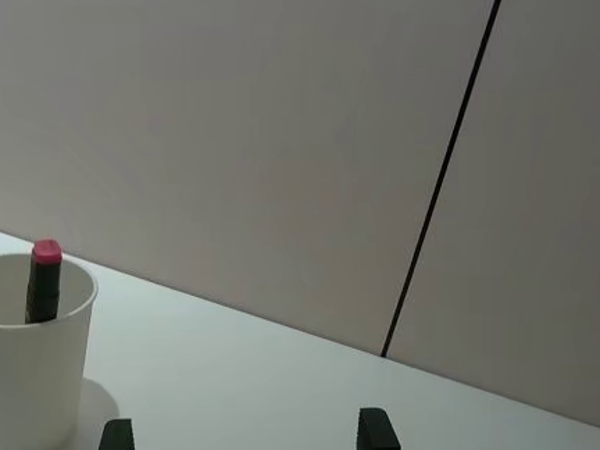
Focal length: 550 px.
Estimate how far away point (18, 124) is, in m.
0.547
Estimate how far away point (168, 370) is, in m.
0.447
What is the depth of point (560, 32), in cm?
34.8
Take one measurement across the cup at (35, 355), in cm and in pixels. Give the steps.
Real size ≈ 13.0 cm
Edge pixels: (5, 254), (63, 445)
Size in the image = √((63 - 5)² + (445 - 254)²) = 200 px
